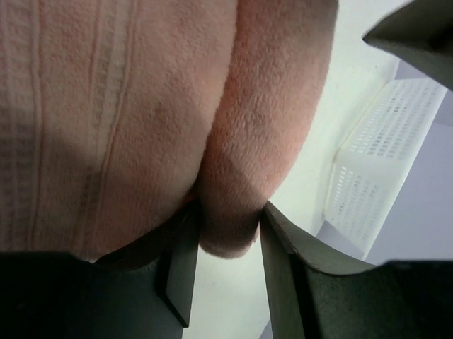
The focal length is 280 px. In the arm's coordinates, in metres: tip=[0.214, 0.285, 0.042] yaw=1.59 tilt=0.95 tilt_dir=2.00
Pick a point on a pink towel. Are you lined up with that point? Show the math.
Pink towel: pixel (117, 91)
Spot straight below the gripper: (229, 207)
Gap right in the picture ≈ -0.047 m
Gap up in the picture ≈ 0.071 m
Picture right, in the arm's axes = (cos(yaw), sin(yaw)) = (cos(1.59), sin(1.59)) = (-0.019, 1.000)
Picture up, in the arm's axes = (-sin(yaw), cos(yaw)) = (-1.000, -0.019)
Move = gap right * picture right + gap up * picture up = -0.047 * (-0.019, 1.000) + 0.071 * (-1.000, -0.019) = (-0.070, -0.048) m
New position = tip + move = (0.214, 0.285) + (-0.070, -0.048) = (0.144, 0.237) m
Length of the move = sqrt((-0.070)^2 + (-0.048)^2) = 0.085 m
Lined up (within 0.02 m)? 0.085 >= 0.02, so no
